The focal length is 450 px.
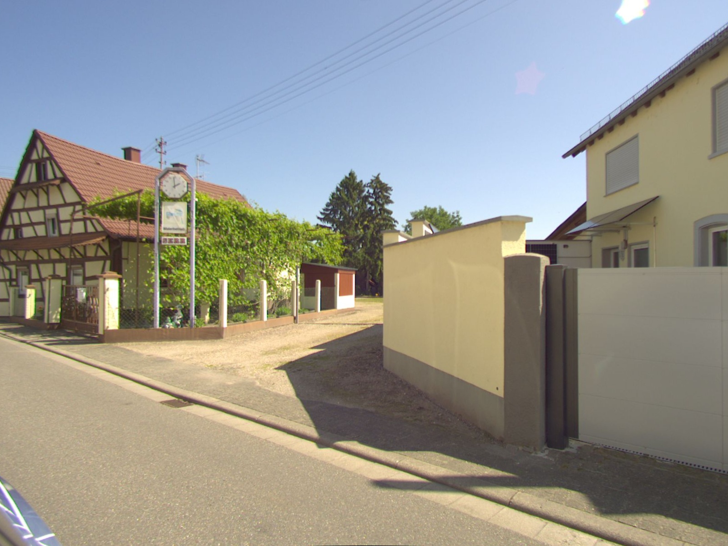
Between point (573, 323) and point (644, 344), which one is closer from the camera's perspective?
point (644, 344)

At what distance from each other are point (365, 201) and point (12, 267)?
48183 millimetres

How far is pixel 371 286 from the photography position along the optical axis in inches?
2617

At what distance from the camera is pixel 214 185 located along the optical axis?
88.5ft

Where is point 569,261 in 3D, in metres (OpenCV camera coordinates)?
(1.86, -0.10, 4.08)

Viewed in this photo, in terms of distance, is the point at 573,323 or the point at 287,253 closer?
the point at 573,323

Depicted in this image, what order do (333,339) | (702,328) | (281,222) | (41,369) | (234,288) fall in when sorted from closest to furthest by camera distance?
(702,328) → (41,369) → (333,339) → (234,288) → (281,222)

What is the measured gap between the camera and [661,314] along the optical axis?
3599 millimetres

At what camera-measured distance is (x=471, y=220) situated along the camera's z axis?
4.82 metres

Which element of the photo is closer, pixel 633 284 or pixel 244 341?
pixel 633 284

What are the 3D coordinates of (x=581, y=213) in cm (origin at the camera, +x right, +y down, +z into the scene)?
(850, -227, 1767)

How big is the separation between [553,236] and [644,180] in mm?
9387

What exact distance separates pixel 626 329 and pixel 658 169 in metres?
9.19

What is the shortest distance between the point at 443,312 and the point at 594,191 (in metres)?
11.4

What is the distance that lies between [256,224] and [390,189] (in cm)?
4911

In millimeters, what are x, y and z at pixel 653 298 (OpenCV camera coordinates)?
(2340, 198, 3647)

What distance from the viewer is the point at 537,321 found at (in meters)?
4.04

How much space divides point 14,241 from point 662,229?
2305cm

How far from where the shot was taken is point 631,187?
12.2 meters

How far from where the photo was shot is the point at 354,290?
22.3m

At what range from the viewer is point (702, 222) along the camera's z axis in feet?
31.2

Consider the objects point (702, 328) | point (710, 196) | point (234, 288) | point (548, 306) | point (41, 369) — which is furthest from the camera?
point (234, 288)

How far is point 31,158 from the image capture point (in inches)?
713
